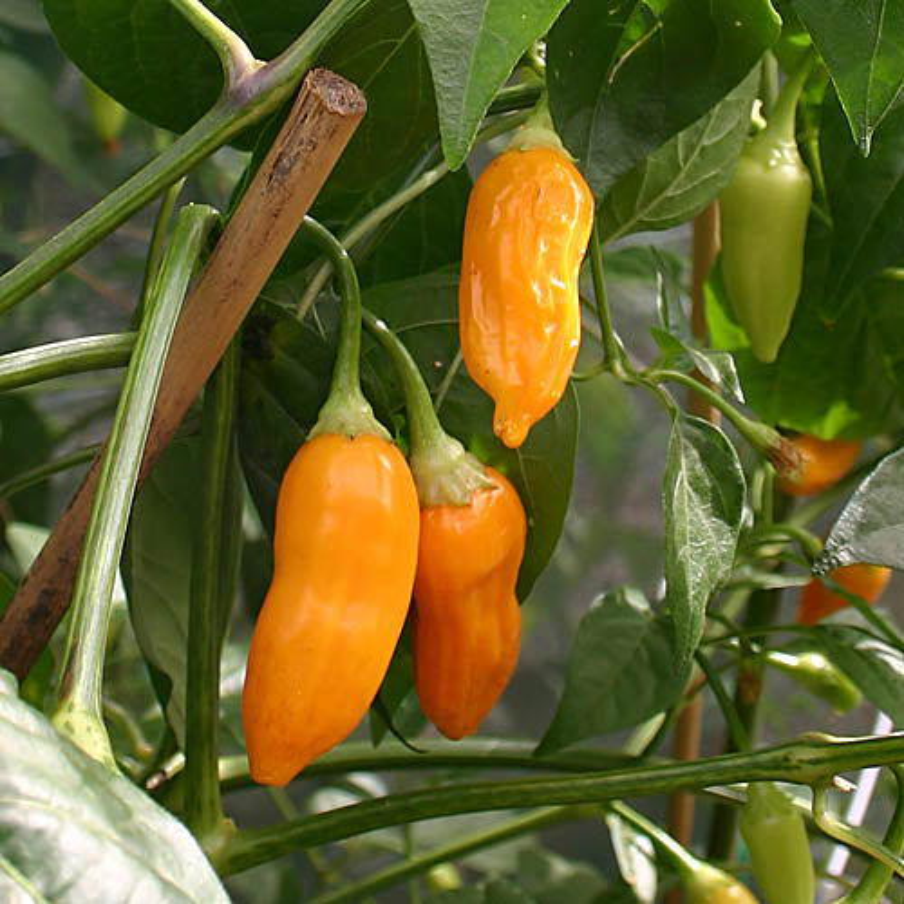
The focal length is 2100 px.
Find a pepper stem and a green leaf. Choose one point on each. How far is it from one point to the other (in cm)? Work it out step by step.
Pepper stem: at (349, 349), depth ≈ 39.5 cm
Green leaf: at (170, 566), depth ≈ 45.4 cm
Offset in the image plane ≈ 6.1 cm
Depth offset = 45.4 - 39.5 = 5.9 cm
Distance = √(offset in the image plane² + depth offset²) = √(6.1² + 5.9²) = 8.5 cm
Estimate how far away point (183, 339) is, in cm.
37.8
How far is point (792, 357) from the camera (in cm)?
53.7
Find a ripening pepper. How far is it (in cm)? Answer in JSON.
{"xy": [329, 574], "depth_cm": 37.4}
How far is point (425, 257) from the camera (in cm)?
47.7
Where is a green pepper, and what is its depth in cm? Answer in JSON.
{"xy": [767, 225], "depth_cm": 45.7}
